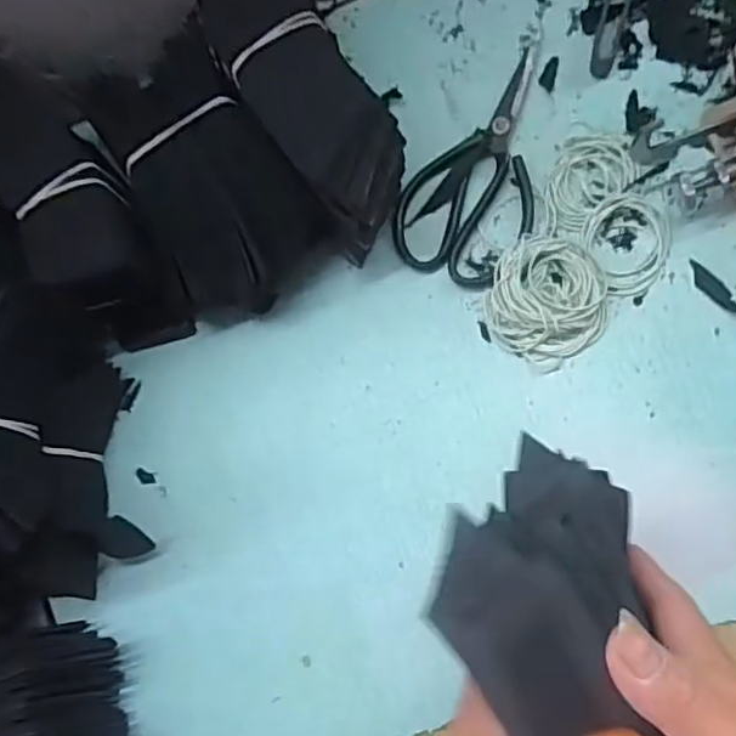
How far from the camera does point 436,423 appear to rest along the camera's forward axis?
18.57 inches

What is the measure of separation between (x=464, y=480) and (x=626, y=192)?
0.708ft

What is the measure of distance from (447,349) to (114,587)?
276mm

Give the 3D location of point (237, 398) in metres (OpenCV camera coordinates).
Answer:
(-0.088, 0.023, 0.507)

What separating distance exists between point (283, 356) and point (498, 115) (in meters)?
0.216

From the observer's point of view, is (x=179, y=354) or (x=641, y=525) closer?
(x=641, y=525)

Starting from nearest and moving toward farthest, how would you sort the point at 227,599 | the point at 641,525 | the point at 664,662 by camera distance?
the point at 664,662, the point at 641,525, the point at 227,599

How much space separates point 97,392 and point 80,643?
0.535 feet

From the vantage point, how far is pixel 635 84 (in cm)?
48.2

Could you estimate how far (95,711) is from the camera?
18.21 inches

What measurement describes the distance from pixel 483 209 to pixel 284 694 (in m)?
0.347

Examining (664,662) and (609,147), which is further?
(609,147)

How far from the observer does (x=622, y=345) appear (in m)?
0.454

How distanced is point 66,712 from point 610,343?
1.370ft

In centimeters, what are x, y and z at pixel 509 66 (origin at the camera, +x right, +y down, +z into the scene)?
(9.8, -20.3, 50.3)

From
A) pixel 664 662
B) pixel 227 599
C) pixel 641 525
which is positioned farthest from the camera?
pixel 227 599

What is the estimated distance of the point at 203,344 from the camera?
513mm

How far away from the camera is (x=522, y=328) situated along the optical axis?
46.5 centimetres

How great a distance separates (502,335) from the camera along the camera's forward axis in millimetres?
471

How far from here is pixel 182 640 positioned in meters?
0.477

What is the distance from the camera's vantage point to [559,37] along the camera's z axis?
0.499m

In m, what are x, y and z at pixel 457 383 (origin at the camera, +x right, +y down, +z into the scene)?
(0.060, 0.011, 0.474)

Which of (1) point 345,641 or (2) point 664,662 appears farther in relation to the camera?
(1) point 345,641
